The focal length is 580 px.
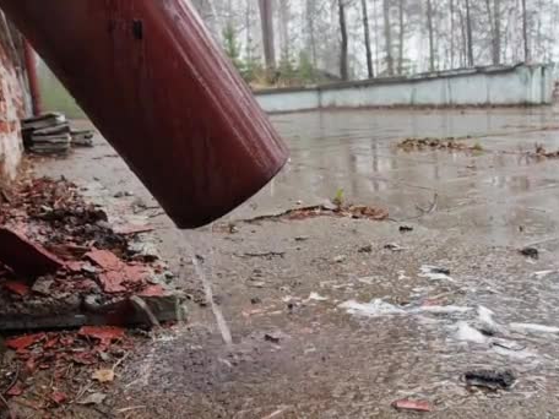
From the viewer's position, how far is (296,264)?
2.08 metres

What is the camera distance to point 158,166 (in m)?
1.07

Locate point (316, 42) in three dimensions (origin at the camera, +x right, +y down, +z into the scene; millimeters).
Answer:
(2685, -12045, 41483)

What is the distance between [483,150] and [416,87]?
10775 mm

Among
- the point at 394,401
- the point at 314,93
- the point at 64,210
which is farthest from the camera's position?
the point at 314,93

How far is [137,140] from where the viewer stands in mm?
1043

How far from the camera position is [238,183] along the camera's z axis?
43.1 inches

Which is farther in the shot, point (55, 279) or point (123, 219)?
point (123, 219)

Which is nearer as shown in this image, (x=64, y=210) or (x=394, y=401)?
(x=394, y=401)

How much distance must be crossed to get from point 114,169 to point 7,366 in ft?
12.5

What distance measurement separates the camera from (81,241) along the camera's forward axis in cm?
216

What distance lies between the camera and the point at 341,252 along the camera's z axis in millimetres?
2183

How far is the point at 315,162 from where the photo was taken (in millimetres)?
5220

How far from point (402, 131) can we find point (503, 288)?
6.55m

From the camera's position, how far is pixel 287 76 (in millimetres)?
22179

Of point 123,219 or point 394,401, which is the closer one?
point 394,401

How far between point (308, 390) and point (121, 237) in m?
1.31

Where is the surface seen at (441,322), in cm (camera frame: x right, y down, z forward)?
(42, 29, 150)

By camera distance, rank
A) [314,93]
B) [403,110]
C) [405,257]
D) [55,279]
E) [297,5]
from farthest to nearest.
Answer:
[297,5], [314,93], [403,110], [405,257], [55,279]

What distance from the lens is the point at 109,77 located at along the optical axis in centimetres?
98

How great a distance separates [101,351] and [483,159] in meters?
3.89

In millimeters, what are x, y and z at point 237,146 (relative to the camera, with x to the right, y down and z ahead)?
(-79, -118, 1078)

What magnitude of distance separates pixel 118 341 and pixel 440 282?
987 millimetres
